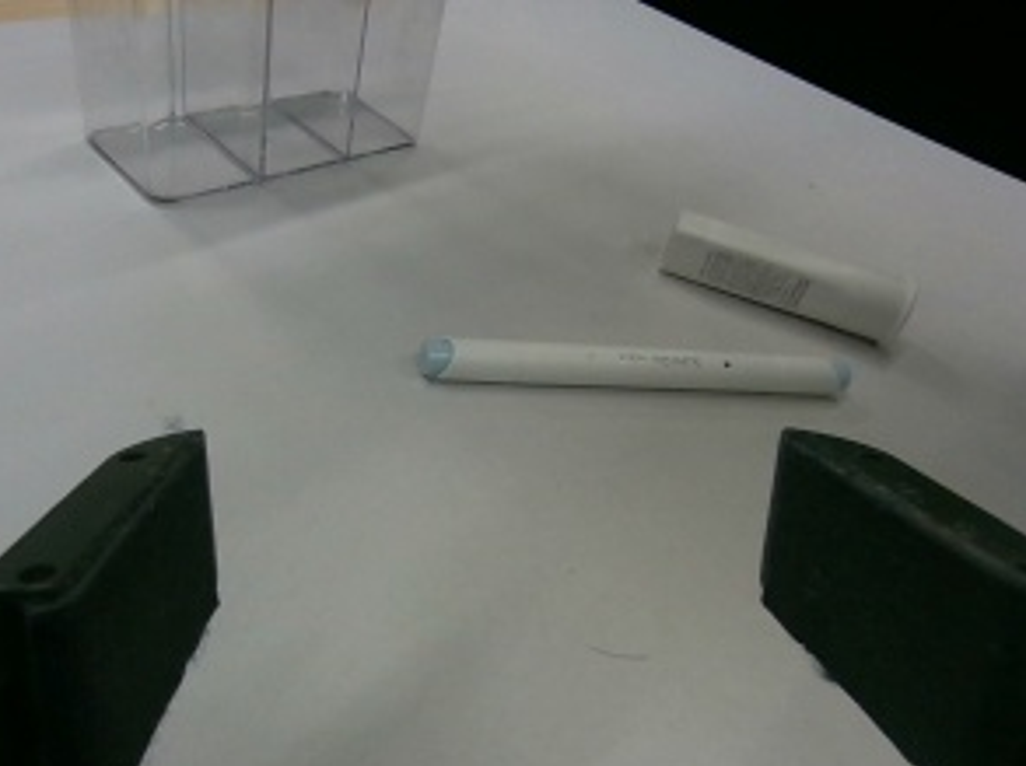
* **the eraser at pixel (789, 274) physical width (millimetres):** 23
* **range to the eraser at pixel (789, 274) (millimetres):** 280
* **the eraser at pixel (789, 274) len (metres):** 0.089
